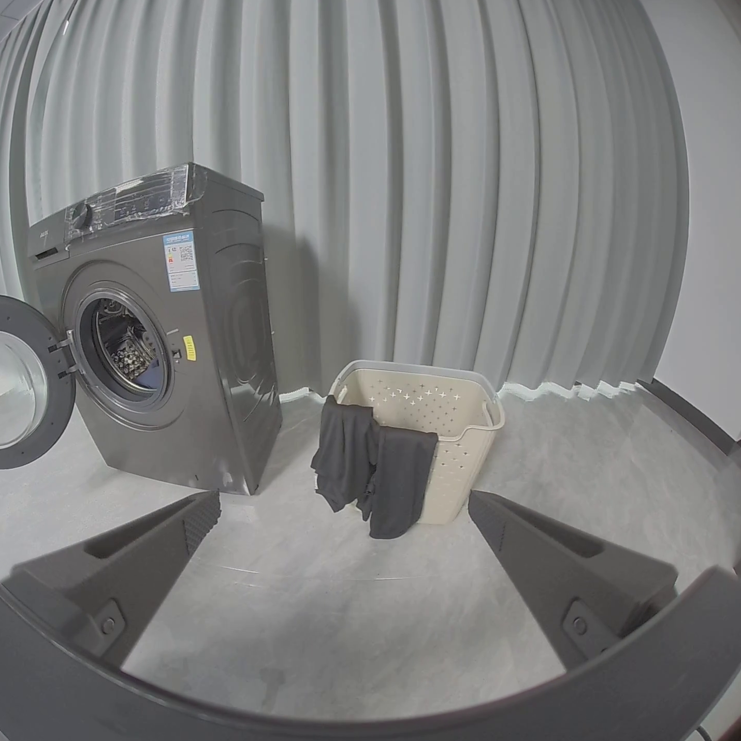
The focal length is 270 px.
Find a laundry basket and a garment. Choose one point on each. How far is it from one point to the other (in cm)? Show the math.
Laundry basket: at (456, 404), depth ≈ 72.6 cm
Garment: at (343, 459), depth ≈ 53.2 cm
Gap in the image plane ≈ 33.8 cm
Depth gap = 72.6 - 53.2 = 19.4 cm
Straight-line distance = √(gap in the image plane² + depth gap²) = √(33.8² + 19.4²) = 39.0 cm
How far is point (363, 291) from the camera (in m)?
1.069
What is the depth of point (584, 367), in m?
1.120
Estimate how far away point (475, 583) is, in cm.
46.7
